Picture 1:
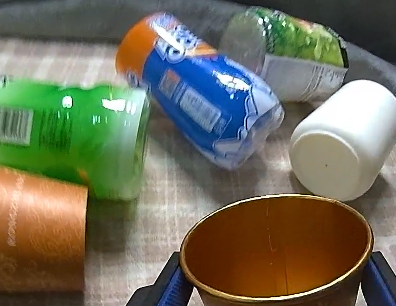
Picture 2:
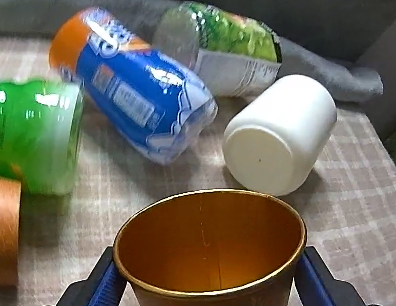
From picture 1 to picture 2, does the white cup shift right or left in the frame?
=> left
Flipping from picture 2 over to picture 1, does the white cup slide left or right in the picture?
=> right
